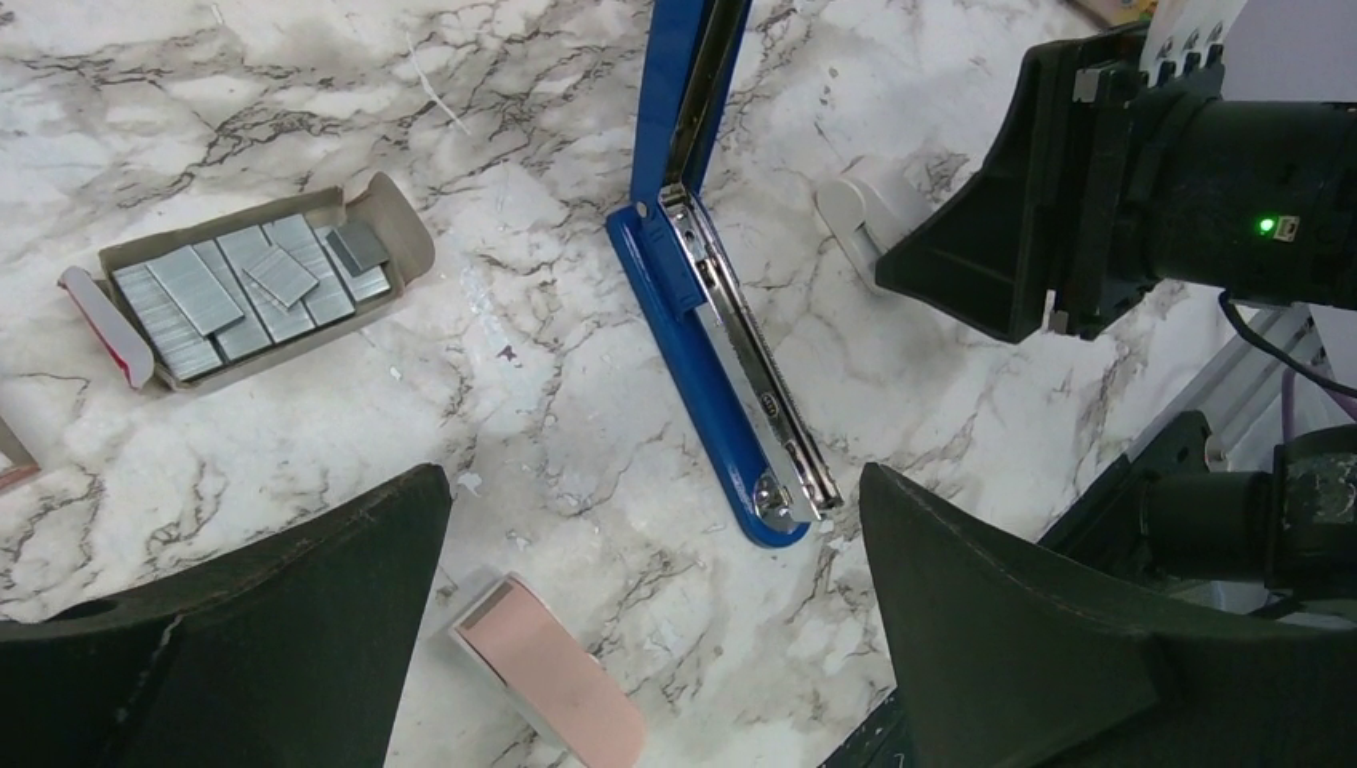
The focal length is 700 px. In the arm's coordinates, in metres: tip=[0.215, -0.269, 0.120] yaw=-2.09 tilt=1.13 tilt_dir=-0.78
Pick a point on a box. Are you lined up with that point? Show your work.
Box: at (380, 207)
Where the gripper would land if lowered straight down: (509, 498)
Offset right in the picture: about -0.051 m
Offset up in the picture: about 0.089 m
Picture right, in the arm's axes = (cos(yaw), sin(yaw)) = (cos(-2.09), sin(-2.09)) = (-0.496, -0.868)
Picture up, in the arm's axes = (-sin(yaw), cos(yaw)) = (0.868, -0.496)
Move = offset right * picture right + offset up * picture up = -0.051 * (-0.496, -0.868) + 0.089 * (0.868, -0.496) = (0.103, 0.000) m
New position = tip + move = (0.215, -0.269) + (0.103, 0.000) = (0.318, -0.269) m
Length of the move = sqrt(0.103^2 + 0.000^2) = 0.103 m
Lined up (within 0.02 m)? 0.103 >= 0.02, so no
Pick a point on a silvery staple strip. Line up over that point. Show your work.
Silvery staple strip: at (186, 351)
Where the gripper would land if lowered straight down: (509, 498)
Offset right in the picture: about -0.097 m
Offset up in the picture: about 0.039 m
Picture right, in the arm's axes = (cos(yaw), sin(yaw)) = (cos(-2.09), sin(-2.09)) = (-0.496, -0.868)
Picture up, in the arm's axes = (-sin(yaw), cos(yaw)) = (0.868, -0.496)
Move = offset right * picture right + offset up * picture up = -0.097 * (-0.496, -0.868) + 0.039 * (0.868, -0.496) = (0.082, 0.065) m
New position = tip + move = (0.215, -0.269) + (0.082, 0.065) = (0.297, -0.204) m
Length of the move = sqrt(0.082^2 + 0.065^2) = 0.105 m
Lined up before moving (within 0.02 m)? 0.105 >= 0.02, so no
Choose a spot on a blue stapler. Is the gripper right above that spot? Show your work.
Blue stapler: at (780, 487)
Where the gripper would land if lowered straight down: (509, 498)
Offset right in the picture: about 0.106 m
Offset up in the picture: about 0.006 m
Picture right, in the arm's axes = (cos(yaw), sin(yaw)) = (cos(-2.09), sin(-2.09)) = (-0.496, -0.868)
Picture up, in the arm's axes = (-sin(yaw), cos(yaw)) = (0.868, -0.496)
Move = offset right * picture right + offset up * picture up = 0.106 * (-0.496, -0.868) + 0.006 * (0.868, -0.496) = (-0.047, -0.095) m
New position = tip + move = (0.215, -0.269) + (-0.047, -0.095) = (0.168, -0.364) m
Length of the move = sqrt((-0.047)^2 + (-0.095)^2) = 0.106 m
Lined up (within 0.02 m)? 0.106 >= 0.02, so no
